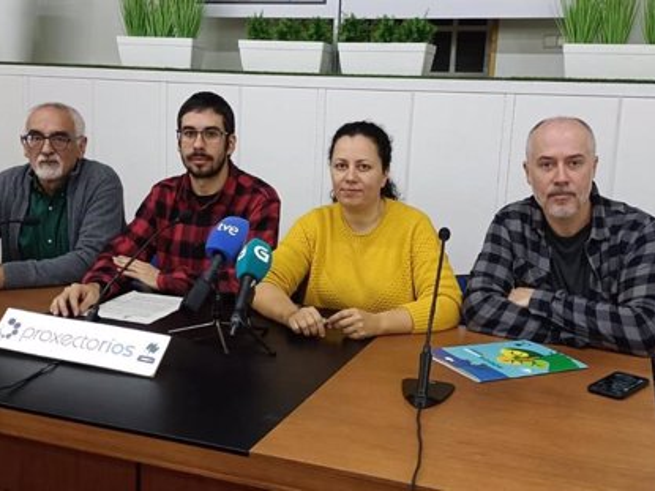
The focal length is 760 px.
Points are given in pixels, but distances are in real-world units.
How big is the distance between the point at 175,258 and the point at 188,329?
634 millimetres

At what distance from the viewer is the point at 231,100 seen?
3.27 meters

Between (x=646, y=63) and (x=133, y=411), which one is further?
(x=646, y=63)

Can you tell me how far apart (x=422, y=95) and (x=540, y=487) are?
7.03 ft

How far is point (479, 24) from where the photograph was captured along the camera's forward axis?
3349 millimetres

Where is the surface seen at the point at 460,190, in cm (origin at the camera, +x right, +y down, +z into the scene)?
(52, -22, 304)

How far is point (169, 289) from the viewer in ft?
7.24

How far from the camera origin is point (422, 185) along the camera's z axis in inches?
122

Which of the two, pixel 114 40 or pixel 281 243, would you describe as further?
pixel 114 40

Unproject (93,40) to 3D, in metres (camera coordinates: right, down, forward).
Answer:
(-1.21, -1.06, 3.93)

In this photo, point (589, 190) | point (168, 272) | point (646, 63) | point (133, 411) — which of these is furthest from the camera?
point (646, 63)

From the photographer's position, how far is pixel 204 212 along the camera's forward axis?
7.77 feet

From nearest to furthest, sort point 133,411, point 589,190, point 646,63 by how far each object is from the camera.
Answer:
point 133,411 < point 589,190 < point 646,63

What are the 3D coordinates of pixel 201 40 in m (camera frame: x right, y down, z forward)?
(-0.60, -0.98, 3.64)

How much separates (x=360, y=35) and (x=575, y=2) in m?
0.84

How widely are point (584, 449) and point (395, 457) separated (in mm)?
311

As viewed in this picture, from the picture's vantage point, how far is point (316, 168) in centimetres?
321

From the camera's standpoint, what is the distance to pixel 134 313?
1.91 metres

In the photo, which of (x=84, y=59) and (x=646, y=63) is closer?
(x=646, y=63)

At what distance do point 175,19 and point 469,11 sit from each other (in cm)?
127

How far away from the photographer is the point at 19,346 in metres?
1.61

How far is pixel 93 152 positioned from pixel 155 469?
99.3 inches

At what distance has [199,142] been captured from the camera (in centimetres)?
230
